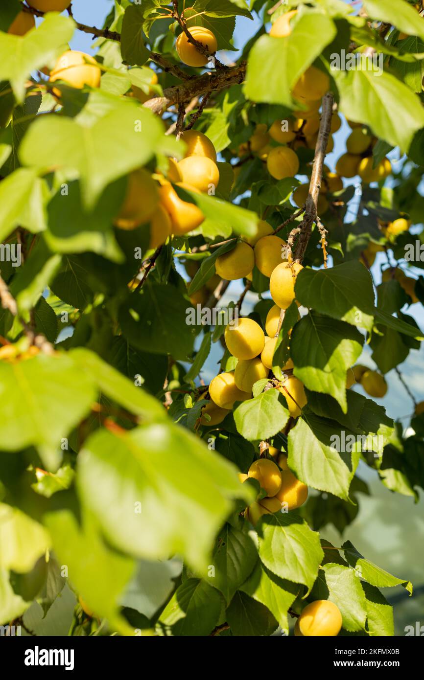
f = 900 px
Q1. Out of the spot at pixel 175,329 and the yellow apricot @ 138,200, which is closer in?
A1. yellow apricot @ 138,200

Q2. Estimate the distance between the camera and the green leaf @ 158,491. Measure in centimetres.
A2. 45.8

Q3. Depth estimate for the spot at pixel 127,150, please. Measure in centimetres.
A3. 47.9

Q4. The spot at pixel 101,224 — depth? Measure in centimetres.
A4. 48.2

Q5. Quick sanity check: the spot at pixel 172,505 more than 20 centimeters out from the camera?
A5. yes

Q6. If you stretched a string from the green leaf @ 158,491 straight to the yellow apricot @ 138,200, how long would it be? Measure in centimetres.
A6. 17.3

